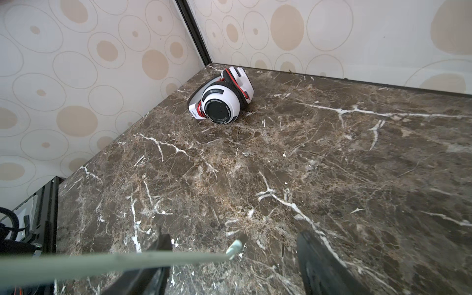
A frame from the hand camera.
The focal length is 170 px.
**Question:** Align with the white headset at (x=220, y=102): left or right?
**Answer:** left

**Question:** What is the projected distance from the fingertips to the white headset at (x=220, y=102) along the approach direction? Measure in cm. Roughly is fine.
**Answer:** 31

